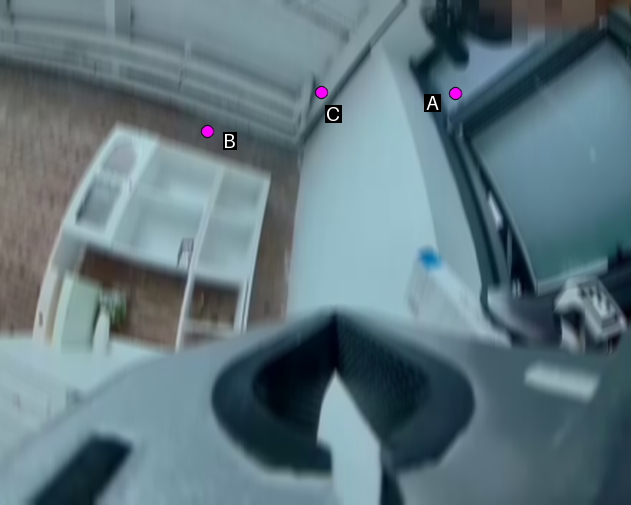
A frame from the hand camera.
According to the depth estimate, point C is 150.0 cm from the camera.
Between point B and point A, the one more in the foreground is point A.
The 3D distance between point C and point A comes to 107.7 cm.
